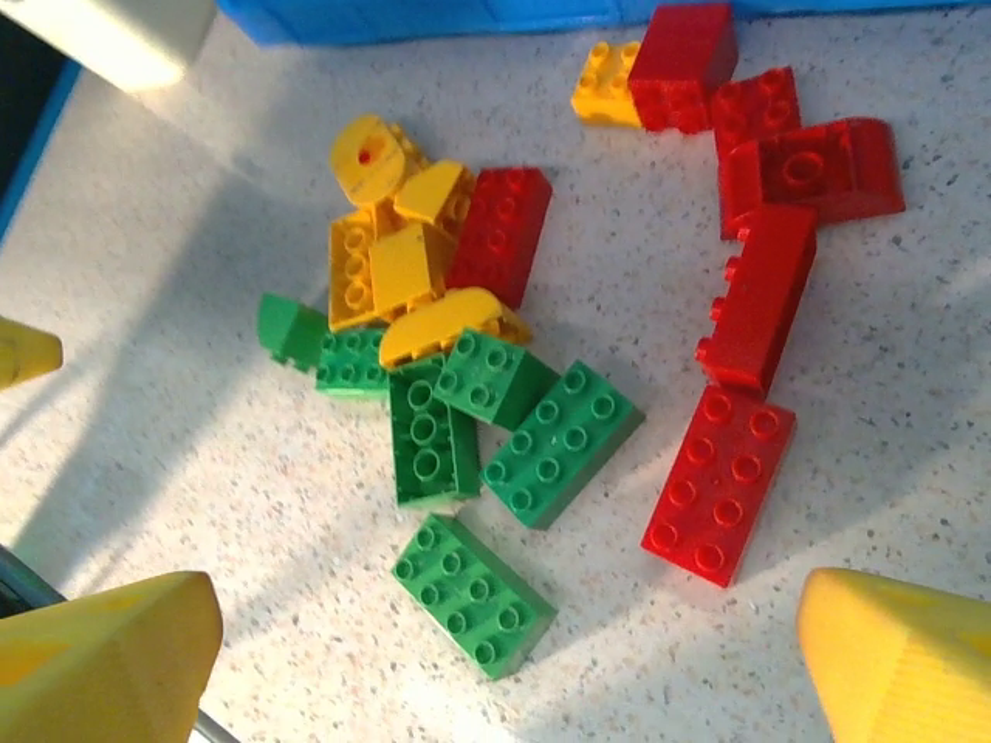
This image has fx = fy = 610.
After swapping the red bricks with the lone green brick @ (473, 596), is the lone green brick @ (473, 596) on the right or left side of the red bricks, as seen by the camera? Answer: right
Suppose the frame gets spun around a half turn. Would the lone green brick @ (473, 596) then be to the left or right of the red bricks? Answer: right
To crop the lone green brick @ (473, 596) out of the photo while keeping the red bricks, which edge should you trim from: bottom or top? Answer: bottom
